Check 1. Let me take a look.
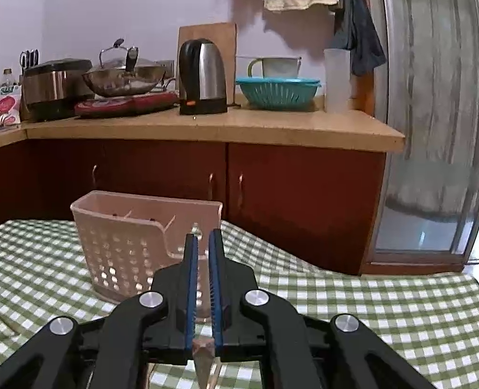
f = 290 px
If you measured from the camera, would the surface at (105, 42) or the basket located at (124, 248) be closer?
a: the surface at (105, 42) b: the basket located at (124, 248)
b
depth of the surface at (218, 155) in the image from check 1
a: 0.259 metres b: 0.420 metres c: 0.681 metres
c
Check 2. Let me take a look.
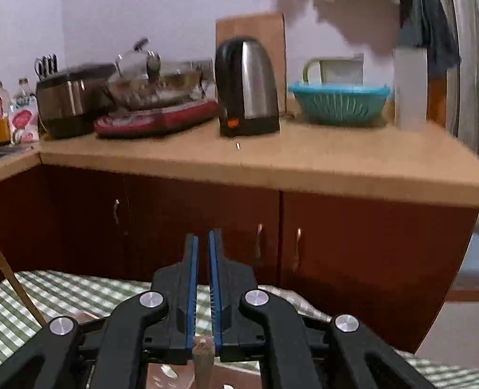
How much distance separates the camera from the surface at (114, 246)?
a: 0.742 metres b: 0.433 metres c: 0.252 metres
a
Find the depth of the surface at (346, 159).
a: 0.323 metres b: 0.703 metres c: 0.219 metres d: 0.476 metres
d
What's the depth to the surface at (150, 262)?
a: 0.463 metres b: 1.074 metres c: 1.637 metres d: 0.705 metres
d
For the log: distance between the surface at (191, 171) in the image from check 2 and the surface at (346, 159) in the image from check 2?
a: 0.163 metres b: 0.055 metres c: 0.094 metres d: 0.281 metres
d
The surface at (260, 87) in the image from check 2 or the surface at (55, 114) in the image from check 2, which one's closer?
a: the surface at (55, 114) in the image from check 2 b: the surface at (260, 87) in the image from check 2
b
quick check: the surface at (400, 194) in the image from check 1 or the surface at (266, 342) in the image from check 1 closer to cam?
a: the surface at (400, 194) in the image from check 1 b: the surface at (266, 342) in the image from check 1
b
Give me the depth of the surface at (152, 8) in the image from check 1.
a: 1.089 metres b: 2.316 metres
a
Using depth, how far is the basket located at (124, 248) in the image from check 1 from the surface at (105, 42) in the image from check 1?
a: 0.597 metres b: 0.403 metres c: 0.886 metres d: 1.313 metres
d
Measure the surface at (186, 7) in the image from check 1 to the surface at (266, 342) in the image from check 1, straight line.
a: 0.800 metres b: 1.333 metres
b
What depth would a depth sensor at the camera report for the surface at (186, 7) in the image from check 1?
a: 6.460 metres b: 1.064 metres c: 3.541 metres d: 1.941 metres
b
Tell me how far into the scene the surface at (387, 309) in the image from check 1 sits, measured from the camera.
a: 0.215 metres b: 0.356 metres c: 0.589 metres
b
